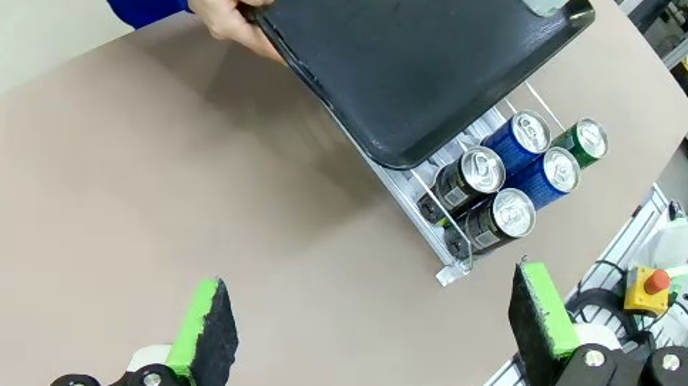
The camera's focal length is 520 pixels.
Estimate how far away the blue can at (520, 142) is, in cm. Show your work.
Real span ~ 5.1 cm
Endpoints: (505, 122), (534, 159)
Span in the image = sqrt((534 - 505)**2 + (159 - 122)**2) = 47 px
Distance from the camera = focal length * real span / span in the image = 520 * 5.1 / 47 = 56.4 cm
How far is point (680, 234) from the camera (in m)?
0.81
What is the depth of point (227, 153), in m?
0.58
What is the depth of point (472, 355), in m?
0.56
